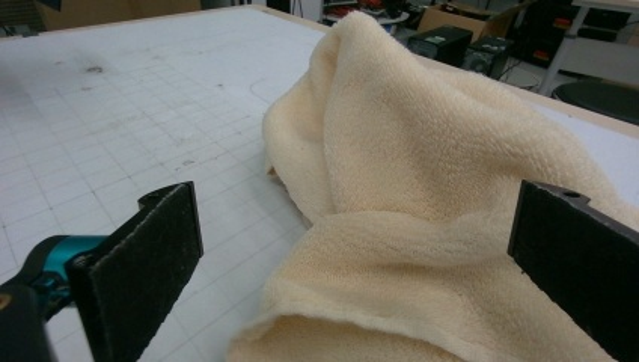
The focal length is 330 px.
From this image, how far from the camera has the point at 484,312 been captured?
0.128 metres

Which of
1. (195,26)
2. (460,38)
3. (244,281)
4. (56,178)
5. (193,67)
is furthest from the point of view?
(460,38)

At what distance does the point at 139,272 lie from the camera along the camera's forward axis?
2.51 inches

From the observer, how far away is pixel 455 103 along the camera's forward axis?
0.422ft

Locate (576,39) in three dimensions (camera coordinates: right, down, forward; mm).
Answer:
(1185, -647, 1498)

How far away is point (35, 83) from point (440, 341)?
0.448 m

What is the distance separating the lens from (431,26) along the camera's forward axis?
7.856 feet

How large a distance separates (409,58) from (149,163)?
0.199 metres

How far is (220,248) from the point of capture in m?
0.188

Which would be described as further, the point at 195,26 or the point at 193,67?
the point at 195,26

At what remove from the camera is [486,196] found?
0.126 meters

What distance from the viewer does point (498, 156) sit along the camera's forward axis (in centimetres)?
11.9

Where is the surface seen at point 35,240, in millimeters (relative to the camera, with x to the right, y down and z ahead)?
(-163, 35, 187)

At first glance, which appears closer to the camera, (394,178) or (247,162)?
(394,178)

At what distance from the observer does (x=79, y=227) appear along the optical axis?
0.644 feet

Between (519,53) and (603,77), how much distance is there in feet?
3.706

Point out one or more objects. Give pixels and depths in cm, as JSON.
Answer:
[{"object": "towel", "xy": [406, 196], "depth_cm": 14.6}]

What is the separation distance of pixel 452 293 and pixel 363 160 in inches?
2.71
